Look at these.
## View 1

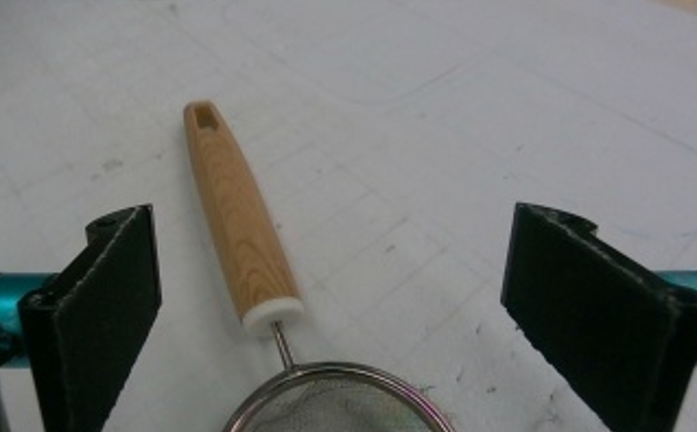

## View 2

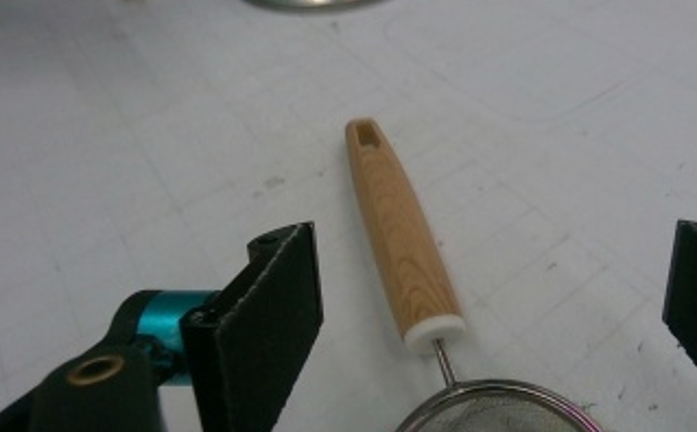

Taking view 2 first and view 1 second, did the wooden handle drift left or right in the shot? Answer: Left.
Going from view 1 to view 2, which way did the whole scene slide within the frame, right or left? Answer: Right.
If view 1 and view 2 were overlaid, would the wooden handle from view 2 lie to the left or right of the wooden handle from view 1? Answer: Right.
